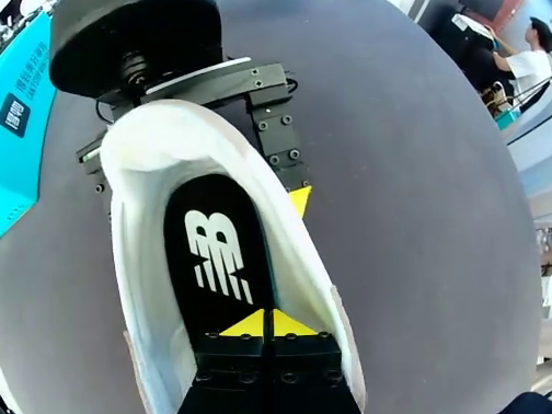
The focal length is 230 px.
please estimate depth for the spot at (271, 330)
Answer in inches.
Estimated at 3.5 in.
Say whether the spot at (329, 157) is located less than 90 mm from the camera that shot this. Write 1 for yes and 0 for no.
0
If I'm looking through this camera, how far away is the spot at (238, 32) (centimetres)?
Roughly 22.9 cm from the viewpoint.
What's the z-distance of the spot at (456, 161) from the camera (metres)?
Depth: 0.196 m.
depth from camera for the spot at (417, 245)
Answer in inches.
The camera is 6.8 in from the spot at (417, 245).
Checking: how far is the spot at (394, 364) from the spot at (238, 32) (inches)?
Roughly 15.5 in.
